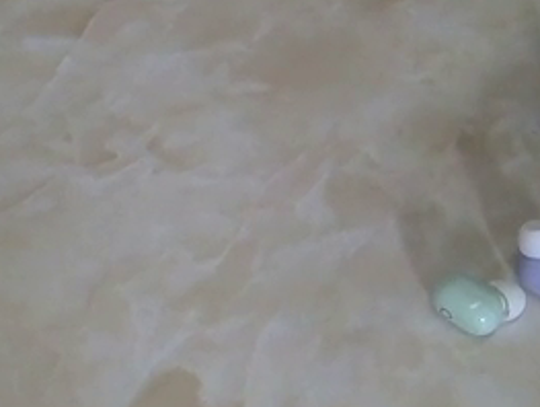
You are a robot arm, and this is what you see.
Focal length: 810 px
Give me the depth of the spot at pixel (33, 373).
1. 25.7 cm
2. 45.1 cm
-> 1
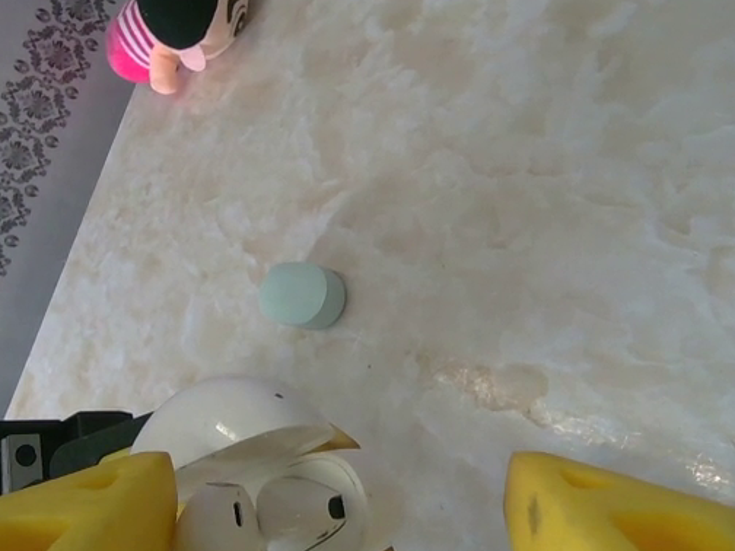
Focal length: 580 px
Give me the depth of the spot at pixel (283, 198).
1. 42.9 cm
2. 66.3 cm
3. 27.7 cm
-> 1
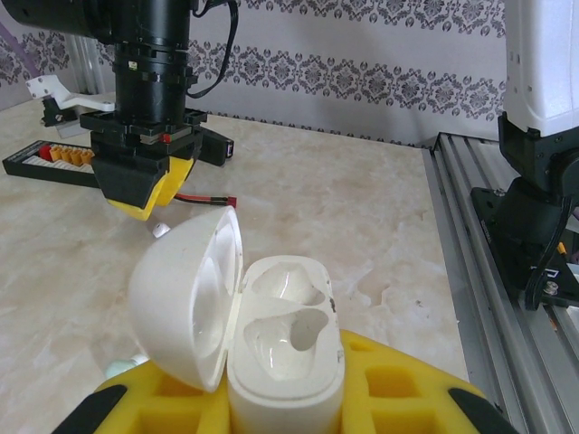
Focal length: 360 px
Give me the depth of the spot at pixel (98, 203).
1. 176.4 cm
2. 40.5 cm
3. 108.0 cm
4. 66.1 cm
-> 2
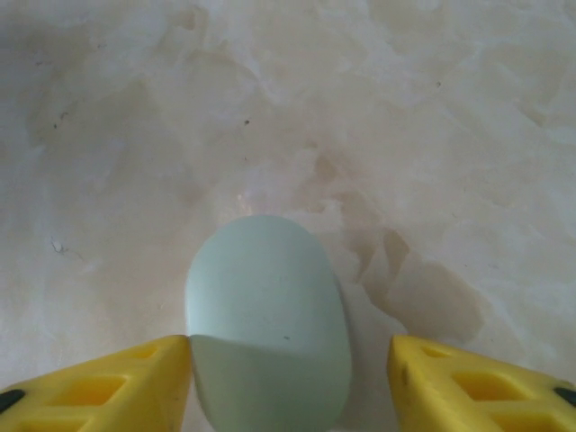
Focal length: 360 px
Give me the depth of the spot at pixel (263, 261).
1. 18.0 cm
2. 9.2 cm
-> 2
